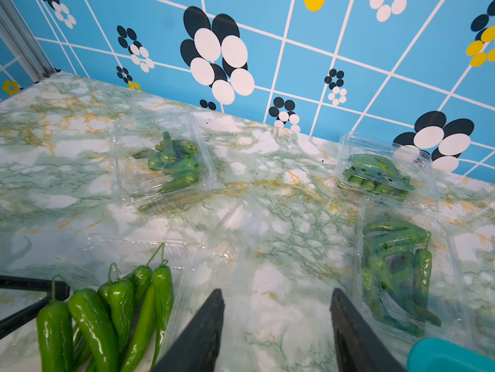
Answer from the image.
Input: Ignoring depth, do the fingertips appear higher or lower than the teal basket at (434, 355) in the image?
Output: higher
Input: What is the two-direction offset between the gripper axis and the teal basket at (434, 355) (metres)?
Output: right 0.136; down 0.113
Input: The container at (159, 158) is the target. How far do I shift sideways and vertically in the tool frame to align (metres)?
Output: left 0.176; down 0.026
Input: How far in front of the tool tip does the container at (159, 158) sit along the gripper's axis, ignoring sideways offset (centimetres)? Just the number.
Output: 24.1
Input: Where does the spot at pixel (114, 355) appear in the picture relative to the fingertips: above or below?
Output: below
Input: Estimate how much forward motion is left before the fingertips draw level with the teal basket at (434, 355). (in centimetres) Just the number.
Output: 3.4
